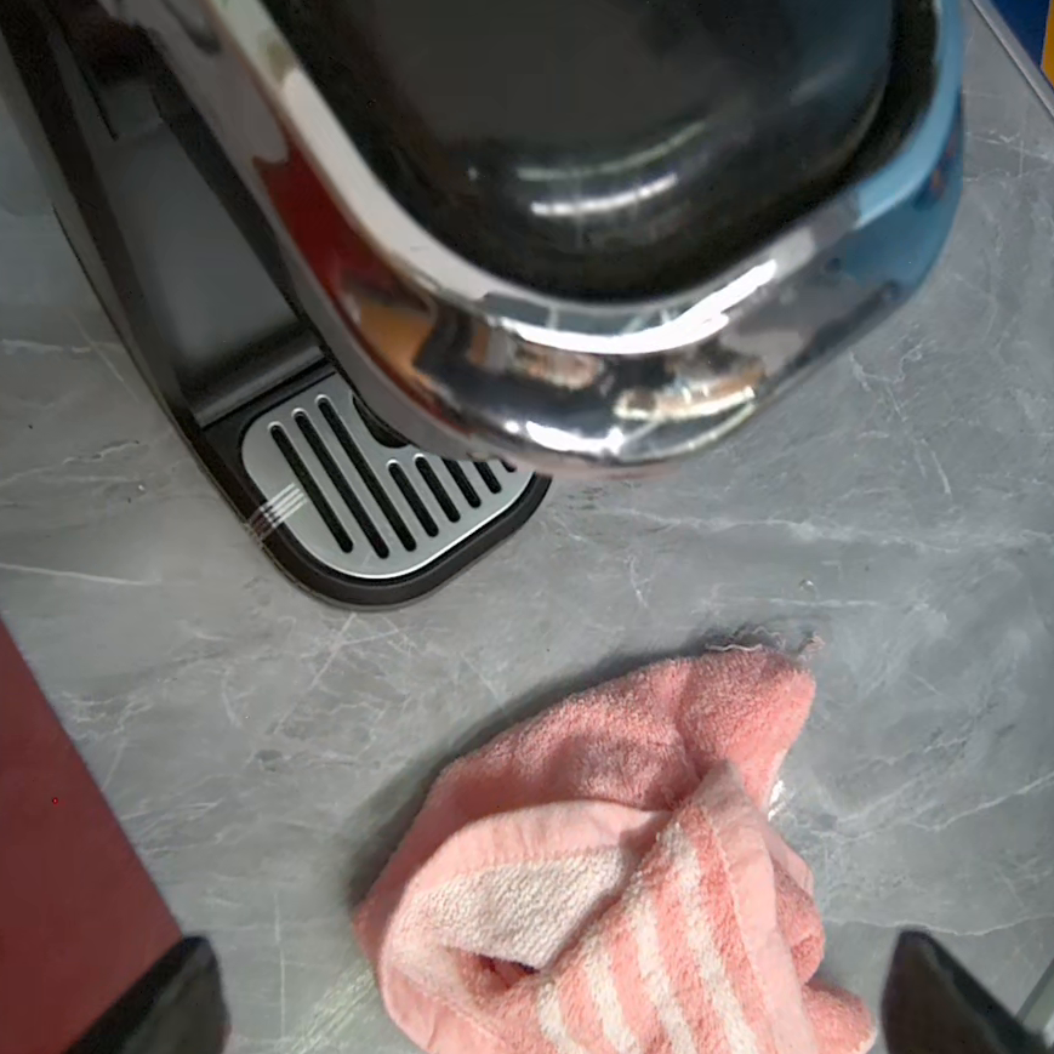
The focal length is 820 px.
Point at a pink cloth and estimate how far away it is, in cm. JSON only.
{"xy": [588, 921], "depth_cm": 27.2}
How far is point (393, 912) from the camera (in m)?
0.269
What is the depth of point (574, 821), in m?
0.273
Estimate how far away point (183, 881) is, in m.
0.267
